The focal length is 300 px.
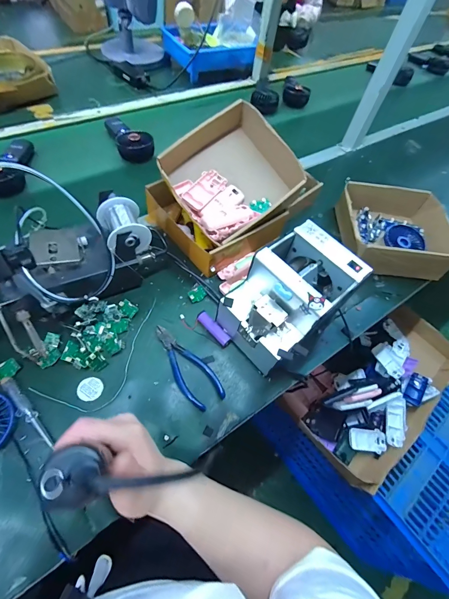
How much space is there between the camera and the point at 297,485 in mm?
1027

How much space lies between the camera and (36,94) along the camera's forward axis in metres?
0.787

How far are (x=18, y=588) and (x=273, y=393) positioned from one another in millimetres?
368

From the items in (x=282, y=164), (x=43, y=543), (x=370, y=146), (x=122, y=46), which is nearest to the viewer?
(x=43, y=543)

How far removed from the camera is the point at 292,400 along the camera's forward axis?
726 millimetres

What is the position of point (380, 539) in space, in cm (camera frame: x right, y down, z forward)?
(43.5, 66.7, 82.1)

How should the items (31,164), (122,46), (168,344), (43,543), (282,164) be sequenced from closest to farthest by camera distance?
1. (43,543)
2. (168,344)
3. (282,164)
4. (31,164)
5. (122,46)

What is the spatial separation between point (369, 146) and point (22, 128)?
3.068 feet

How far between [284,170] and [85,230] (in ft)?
1.232

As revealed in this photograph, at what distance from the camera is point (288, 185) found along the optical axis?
1.848 ft

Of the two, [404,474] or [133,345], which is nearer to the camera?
[133,345]

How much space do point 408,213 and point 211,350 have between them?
0.572m

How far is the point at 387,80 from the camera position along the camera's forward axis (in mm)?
693

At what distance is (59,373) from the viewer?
0.435 metres

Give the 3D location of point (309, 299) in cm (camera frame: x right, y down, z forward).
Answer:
(11.0, 0.0, 38.1)

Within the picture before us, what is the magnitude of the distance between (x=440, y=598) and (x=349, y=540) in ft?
1.027

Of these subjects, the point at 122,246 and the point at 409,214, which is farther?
the point at 409,214

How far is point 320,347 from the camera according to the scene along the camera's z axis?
0.518 meters

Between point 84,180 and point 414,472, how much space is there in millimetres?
1044

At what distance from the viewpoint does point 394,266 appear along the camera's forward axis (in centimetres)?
59.5

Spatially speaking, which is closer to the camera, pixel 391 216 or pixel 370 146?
pixel 391 216

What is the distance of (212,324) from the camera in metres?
0.495

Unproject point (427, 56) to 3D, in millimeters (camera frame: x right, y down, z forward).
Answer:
(872, -1040, 1265)
